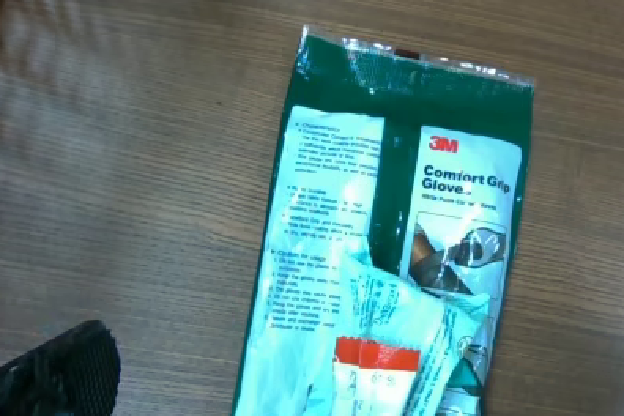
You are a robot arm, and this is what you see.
the glove packet at (x=399, y=199) forward offset from the fingertips along the approach axis - 16.4 cm
the glove packet at (x=399, y=199) lateral position vs fingertips - Right by 0.5 cm
